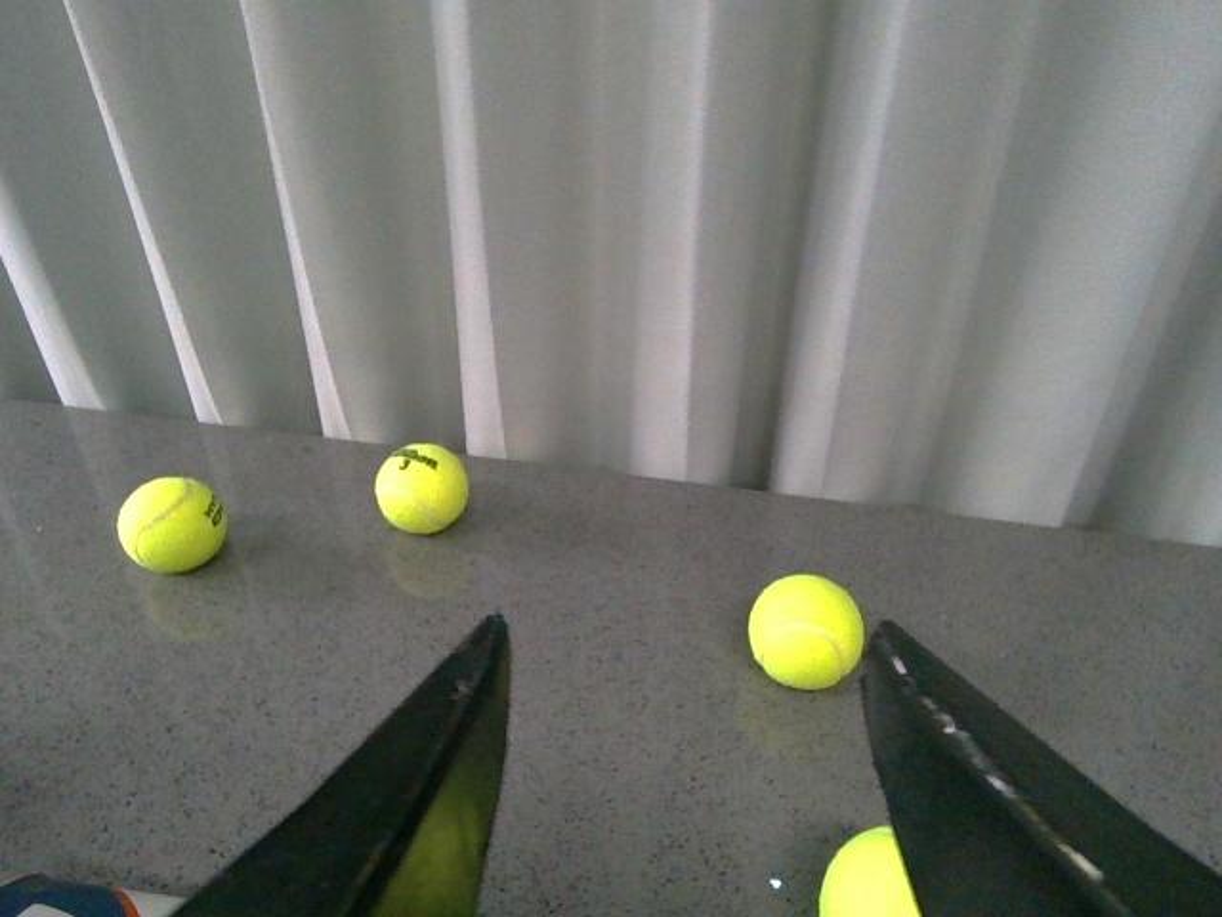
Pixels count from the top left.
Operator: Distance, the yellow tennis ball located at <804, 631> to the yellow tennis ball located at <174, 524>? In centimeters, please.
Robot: Just about 42.5 centimeters.
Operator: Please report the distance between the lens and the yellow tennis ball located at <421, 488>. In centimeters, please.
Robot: Roughly 56.0 centimeters.
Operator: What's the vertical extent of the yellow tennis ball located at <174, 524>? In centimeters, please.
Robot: It stands 6.2 centimeters high.
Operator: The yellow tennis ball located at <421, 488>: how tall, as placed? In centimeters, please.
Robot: It stands 6.6 centimeters high.
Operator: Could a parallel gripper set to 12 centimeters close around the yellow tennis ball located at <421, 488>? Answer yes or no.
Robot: Yes
